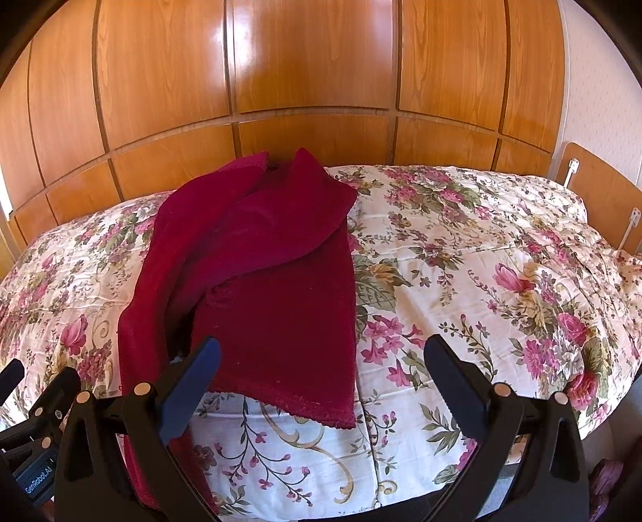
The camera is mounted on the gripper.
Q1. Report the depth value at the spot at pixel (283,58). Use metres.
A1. Around 0.392 metres.

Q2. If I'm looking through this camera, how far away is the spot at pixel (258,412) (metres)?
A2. Around 0.156 metres.

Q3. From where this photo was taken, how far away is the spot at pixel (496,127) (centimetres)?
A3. Around 52.0 centimetres.

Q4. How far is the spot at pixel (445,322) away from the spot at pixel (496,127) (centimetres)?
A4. Around 72.4 centimetres.

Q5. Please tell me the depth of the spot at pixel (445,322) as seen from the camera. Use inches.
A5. Around 8.3 inches.

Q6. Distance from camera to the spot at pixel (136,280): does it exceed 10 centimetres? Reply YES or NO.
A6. YES.

